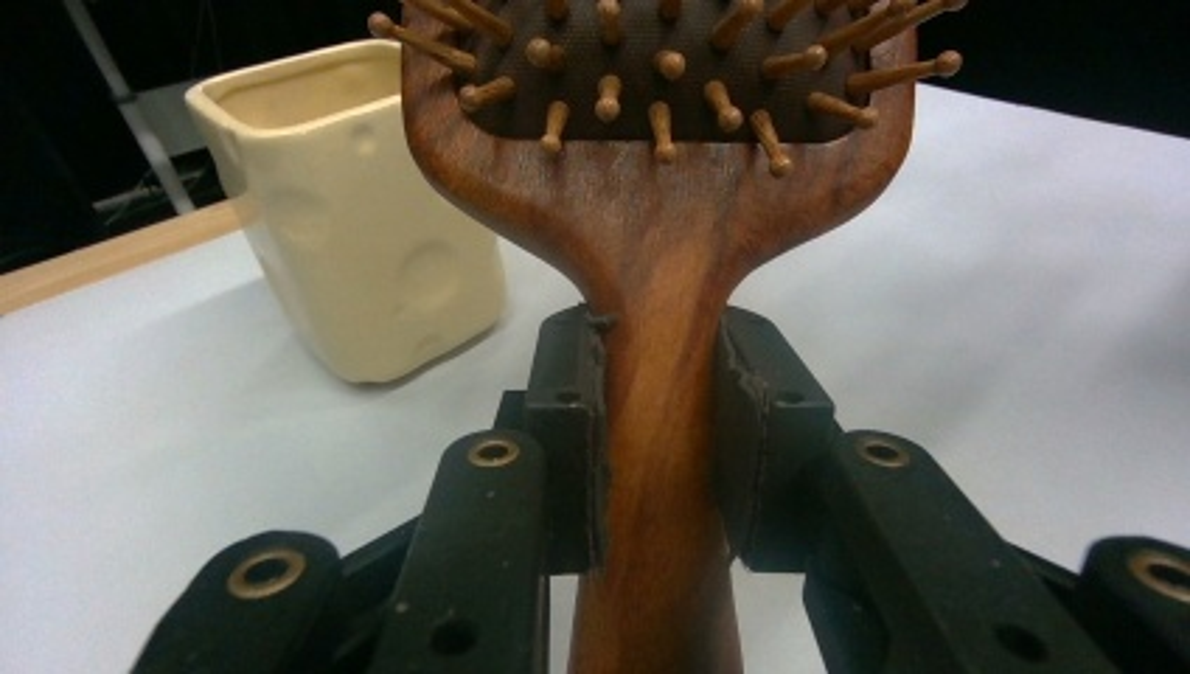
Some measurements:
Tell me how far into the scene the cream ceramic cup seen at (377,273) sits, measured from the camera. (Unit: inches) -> around 8.6 inches
